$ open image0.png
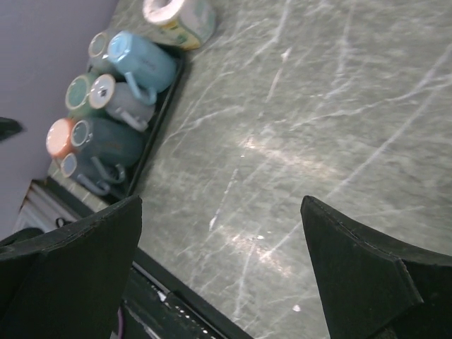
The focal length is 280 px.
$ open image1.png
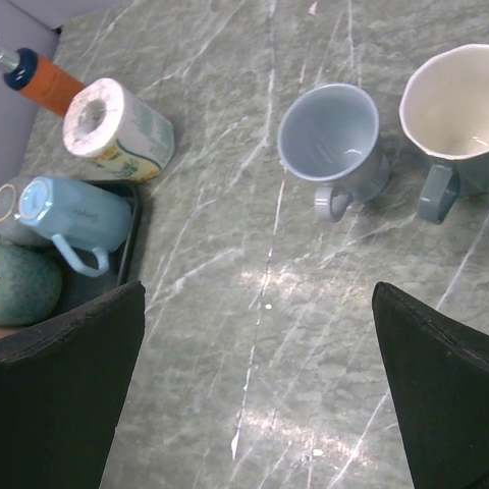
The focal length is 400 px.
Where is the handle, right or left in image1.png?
Right.
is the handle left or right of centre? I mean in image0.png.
Left.
